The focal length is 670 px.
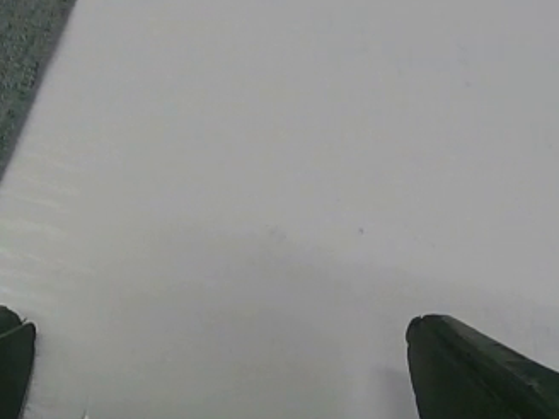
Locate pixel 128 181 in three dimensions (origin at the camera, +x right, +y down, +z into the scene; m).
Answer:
(-0.039, -0.007, 0.171)

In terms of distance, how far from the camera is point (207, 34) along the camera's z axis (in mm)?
201

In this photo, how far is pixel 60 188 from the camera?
6.43 inches

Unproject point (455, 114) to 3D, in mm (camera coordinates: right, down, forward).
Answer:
(56, -30, 219)

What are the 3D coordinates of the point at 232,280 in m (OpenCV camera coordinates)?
(-0.012, 0.018, 0.168)

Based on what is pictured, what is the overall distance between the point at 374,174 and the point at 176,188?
5.9 centimetres

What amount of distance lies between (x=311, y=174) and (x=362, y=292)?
0.04m

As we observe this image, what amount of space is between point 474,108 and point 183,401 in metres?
0.14

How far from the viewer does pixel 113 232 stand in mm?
163

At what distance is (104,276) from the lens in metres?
0.16

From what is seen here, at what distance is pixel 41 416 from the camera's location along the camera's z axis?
13.8 centimetres

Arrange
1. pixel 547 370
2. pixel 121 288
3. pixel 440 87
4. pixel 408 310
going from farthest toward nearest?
1. pixel 440 87
2. pixel 408 310
3. pixel 121 288
4. pixel 547 370

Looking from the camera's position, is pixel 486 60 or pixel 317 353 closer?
pixel 317 353

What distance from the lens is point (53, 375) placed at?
0.469 ft

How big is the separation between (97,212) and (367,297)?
0.07m

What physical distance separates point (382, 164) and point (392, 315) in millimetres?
47

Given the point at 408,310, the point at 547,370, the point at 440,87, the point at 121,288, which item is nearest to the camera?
the point at 547,370

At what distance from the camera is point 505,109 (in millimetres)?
227

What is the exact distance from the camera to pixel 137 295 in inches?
6.21

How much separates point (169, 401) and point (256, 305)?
0.03m

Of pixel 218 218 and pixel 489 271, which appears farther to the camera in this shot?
pixel 489 271

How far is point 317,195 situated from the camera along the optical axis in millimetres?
188

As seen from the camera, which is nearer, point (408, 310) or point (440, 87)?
point (408, 310)
